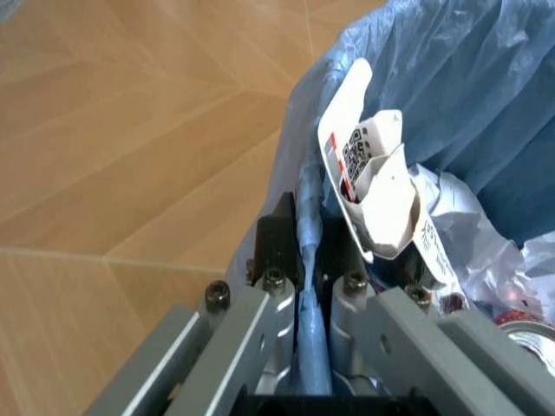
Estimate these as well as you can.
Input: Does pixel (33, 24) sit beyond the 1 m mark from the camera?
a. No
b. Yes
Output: a.
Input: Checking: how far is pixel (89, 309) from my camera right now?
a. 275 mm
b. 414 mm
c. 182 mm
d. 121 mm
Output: b.
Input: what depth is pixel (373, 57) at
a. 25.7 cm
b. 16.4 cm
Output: b.
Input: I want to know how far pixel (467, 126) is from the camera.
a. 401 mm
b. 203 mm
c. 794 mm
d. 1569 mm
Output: b.
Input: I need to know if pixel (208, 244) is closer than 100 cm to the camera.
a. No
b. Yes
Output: b.
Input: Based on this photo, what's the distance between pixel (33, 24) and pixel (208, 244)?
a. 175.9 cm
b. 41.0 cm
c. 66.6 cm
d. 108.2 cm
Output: c.
